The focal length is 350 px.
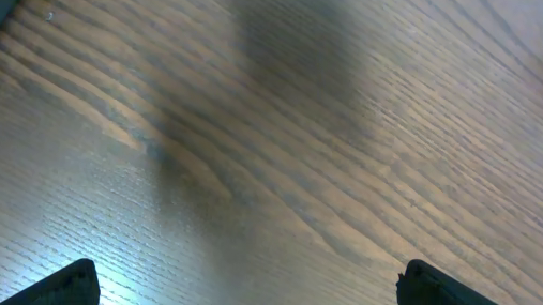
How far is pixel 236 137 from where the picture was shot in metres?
0.220

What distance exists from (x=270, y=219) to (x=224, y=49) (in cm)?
11.3

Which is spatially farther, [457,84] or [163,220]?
[457,84]

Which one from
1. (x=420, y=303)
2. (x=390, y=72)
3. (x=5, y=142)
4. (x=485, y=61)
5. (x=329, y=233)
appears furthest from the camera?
(x=485, y=61)

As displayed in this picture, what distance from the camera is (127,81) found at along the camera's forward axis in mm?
205

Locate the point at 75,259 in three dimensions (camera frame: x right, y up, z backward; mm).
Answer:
(-110, -60, -187)

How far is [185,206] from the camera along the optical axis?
207 mm

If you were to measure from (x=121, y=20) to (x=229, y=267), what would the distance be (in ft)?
0.541

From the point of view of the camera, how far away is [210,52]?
0.726 ft

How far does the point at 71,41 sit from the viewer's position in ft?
0.649

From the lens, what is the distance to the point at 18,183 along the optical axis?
18.2 centimetres

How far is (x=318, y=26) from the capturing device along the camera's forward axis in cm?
24.5

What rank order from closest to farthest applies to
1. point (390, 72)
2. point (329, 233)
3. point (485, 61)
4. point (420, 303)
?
point (420, 303) → point (329, 233) → point (390, 72) → point (485, 61)

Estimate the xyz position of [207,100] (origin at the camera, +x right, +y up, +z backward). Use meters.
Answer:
(-0.041, 0.033, -0.217)

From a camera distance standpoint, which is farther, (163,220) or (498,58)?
(498,58)

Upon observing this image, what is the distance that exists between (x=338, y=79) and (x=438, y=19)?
0.332ft

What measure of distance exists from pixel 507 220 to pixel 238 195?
209 millimetres

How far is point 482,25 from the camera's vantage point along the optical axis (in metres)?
0.287

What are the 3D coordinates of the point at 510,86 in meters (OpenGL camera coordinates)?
(0.190, 0.053, -0.288)

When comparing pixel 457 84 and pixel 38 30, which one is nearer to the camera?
pixel 38 30

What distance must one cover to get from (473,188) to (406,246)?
2.84 inches

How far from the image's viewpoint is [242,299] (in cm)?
21.1

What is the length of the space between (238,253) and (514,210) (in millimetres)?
217
